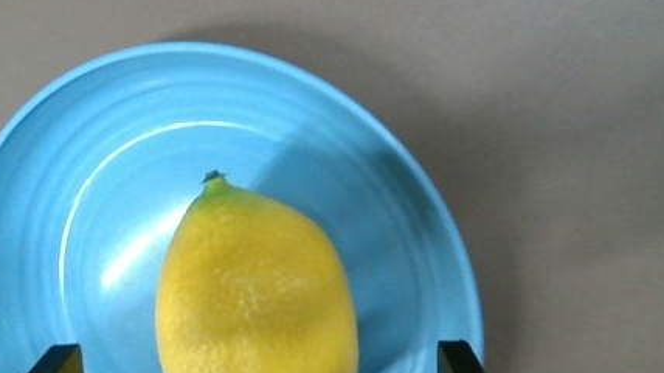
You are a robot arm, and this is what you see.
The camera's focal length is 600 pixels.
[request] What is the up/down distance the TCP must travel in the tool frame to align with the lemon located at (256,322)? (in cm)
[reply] up 0.8
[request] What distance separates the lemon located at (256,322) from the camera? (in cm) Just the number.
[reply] 16.4
